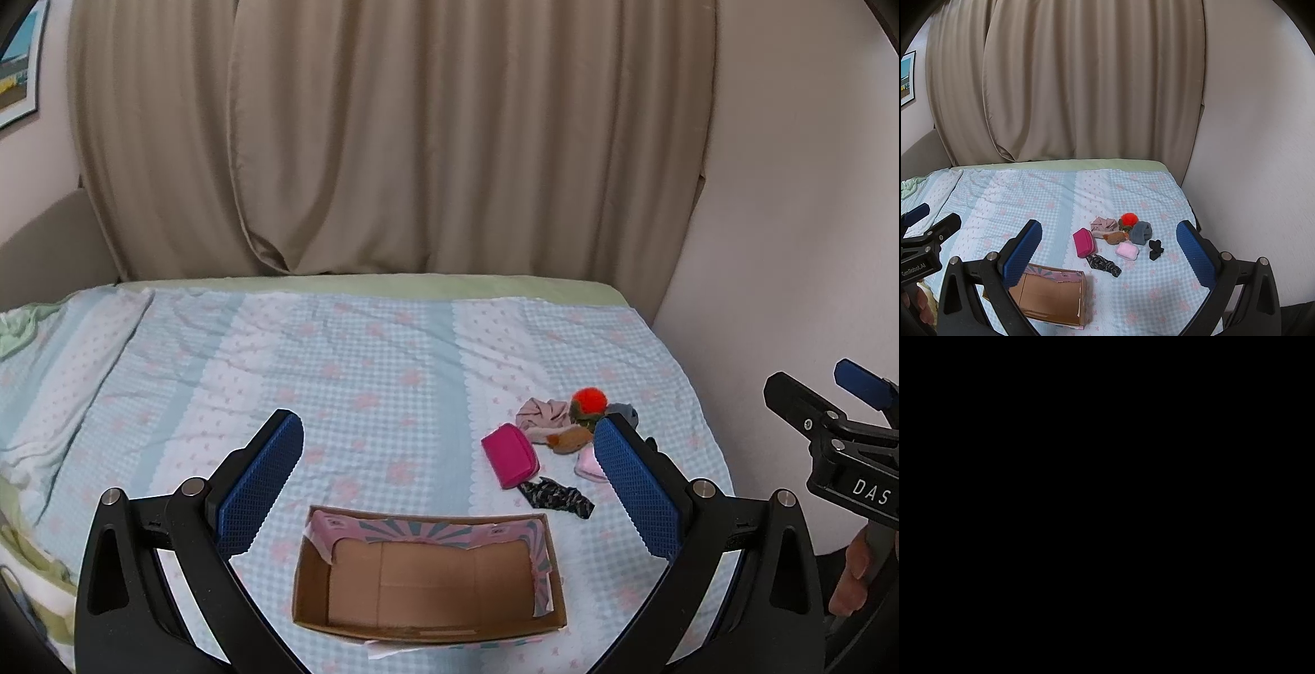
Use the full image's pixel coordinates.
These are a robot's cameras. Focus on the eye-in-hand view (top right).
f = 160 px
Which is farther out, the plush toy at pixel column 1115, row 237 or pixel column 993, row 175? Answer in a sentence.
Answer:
Between the plush toy at pixel column 1115, row 237 and pixel column 993, row 175, the one lying at greater depth is pixel column 993, row 175.
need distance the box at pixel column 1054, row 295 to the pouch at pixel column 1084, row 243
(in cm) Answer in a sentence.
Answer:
The segment joining the box at pixel column 1054, row 295 and the pouch at pixel column 1084, row 243 has a length of 22 centimeters.
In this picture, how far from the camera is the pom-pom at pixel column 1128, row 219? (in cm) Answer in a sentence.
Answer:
In this image, the depth of the pom-pom at pixel column 1128, row 219 is roughly 59 centimeters.
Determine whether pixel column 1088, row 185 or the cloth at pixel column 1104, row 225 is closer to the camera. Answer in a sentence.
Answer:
From the camera's viewpoint, the closer of pixel column 1088, row 185 and the cloth at pixel column 1104, row 225 is the cloth at pixel column 1104, row 225.
